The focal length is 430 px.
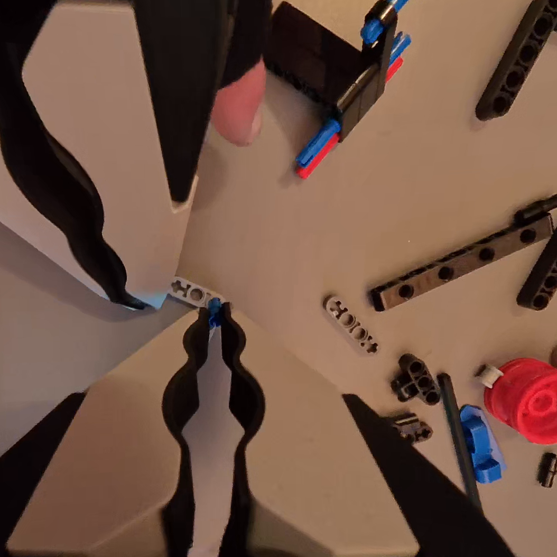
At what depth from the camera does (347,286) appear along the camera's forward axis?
6.89 inches

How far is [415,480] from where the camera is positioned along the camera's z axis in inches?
2.93

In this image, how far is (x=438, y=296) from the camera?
18.4 cm

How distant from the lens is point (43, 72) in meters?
0.079

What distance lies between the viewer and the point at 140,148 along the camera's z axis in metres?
0.090

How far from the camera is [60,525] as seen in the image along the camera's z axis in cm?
5.6

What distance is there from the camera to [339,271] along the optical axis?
0.173 m

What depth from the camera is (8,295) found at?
0.146m

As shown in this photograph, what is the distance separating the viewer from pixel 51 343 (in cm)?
15.1

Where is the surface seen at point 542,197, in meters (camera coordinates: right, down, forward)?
(0.096, -0.026, 0.187)
